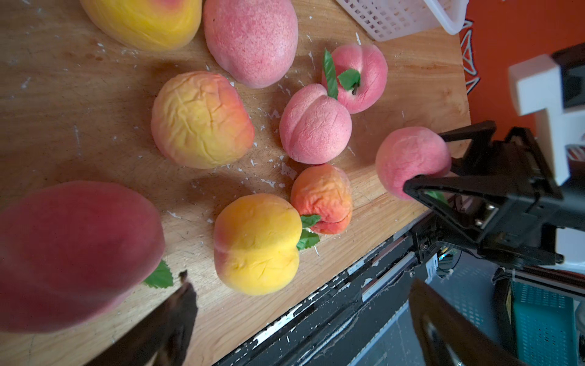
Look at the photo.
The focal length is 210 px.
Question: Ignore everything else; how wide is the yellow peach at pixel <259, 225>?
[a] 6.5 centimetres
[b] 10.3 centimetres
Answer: [a]

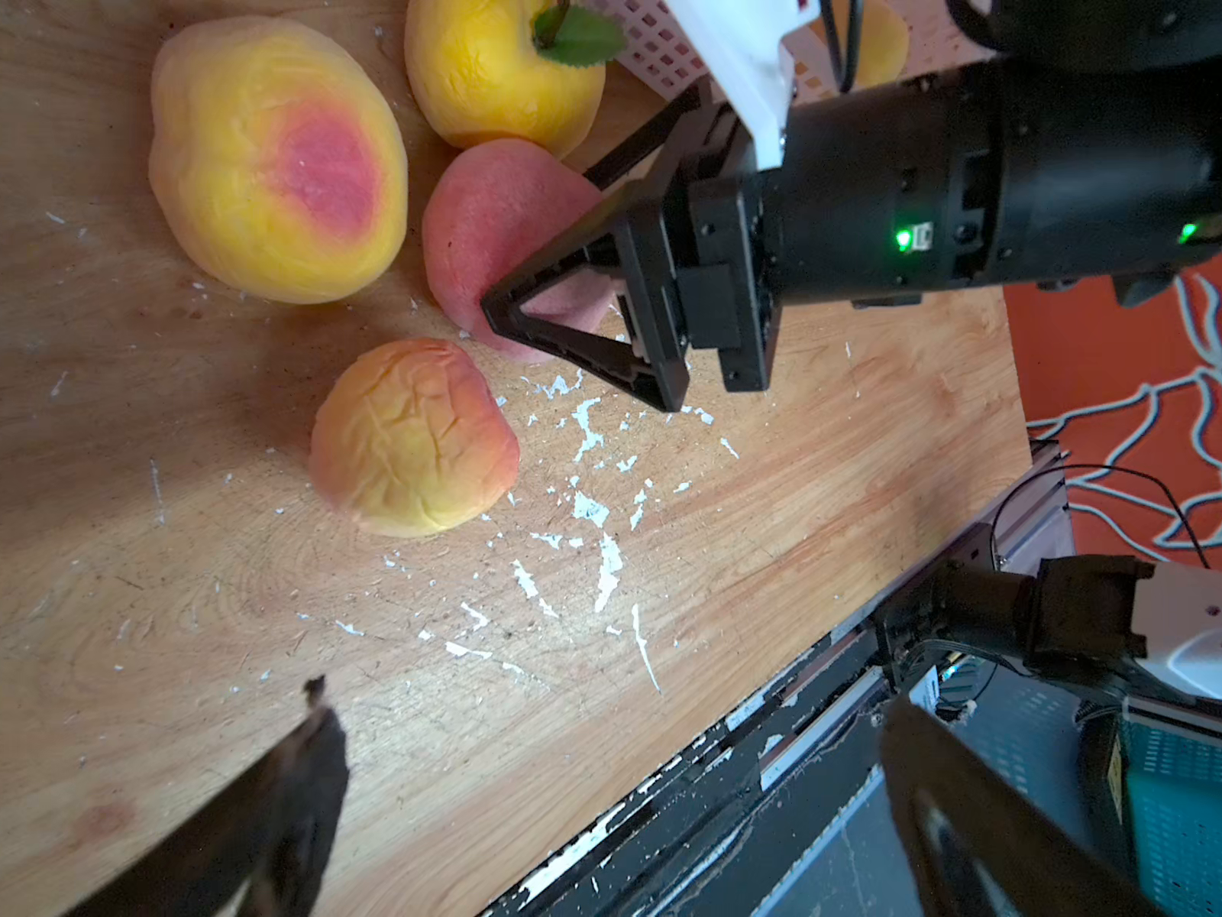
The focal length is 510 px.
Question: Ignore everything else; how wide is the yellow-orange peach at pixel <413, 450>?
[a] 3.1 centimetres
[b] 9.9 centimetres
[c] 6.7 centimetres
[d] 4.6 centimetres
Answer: [c]

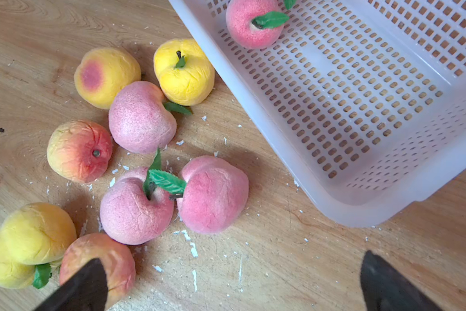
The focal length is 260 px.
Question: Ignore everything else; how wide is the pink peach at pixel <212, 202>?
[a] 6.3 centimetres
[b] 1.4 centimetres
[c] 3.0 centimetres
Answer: [a]

